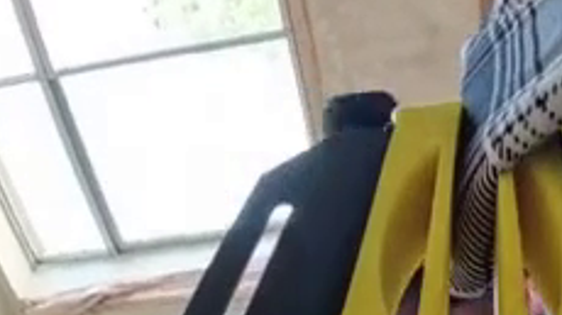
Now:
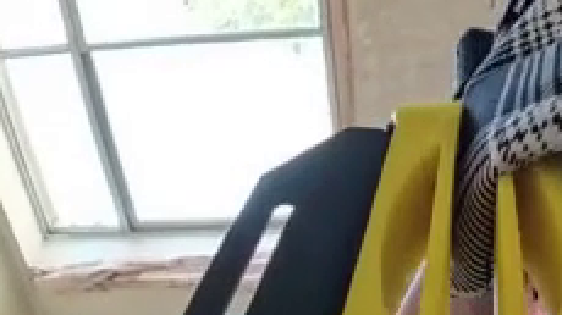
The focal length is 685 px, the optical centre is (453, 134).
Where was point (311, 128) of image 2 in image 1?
[295, 130]
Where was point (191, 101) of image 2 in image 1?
[167, 115]
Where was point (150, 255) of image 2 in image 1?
[139, 275]
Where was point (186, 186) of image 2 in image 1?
[170, 204]
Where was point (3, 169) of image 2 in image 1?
out of view
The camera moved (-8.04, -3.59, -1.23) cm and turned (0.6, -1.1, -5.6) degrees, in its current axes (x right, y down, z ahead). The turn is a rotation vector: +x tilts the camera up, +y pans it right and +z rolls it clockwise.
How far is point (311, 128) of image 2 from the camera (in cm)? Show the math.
In image 1: (295, 130)
Lens distortion: small
Corrected for the turn = (295, 130) rotated by (-0.6, 1.1, 5.6) degrees = (310, 122)
Parallax in y = 122 - 128 = -6 px, too small to triangulate
Estimated depth ~ 436.8 cm
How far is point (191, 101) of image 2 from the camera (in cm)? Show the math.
In image 1: (167, 115)
Lens distortion: too large to triangulate
Estimated depth ~ 431.3 cm
